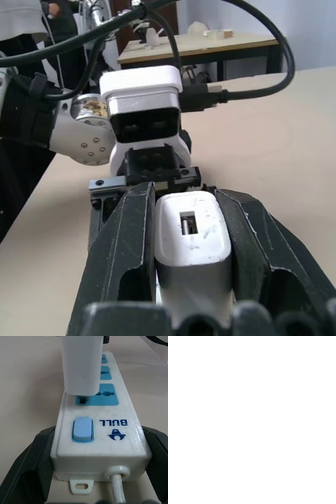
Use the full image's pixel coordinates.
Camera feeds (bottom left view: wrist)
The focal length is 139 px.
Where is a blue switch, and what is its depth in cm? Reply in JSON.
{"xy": [82, 429], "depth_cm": 8.2}
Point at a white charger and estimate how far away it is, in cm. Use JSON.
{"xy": [81, 364], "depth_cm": 6.7}
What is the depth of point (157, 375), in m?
0.214
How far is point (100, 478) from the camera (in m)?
0.090
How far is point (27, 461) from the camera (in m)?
0.062
